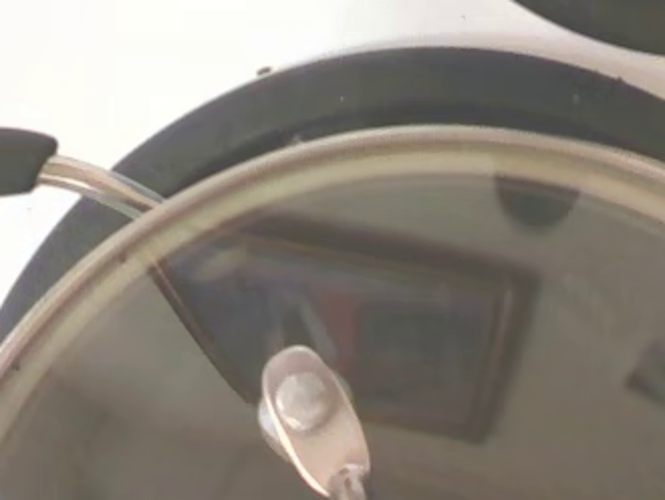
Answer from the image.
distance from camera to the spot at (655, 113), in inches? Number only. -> 12.4
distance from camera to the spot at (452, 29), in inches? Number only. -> 12.6
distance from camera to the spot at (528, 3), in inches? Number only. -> 12.6
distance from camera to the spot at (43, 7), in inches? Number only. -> 12.5
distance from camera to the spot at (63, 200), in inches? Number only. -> 12.5
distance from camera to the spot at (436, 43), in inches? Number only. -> 12.6
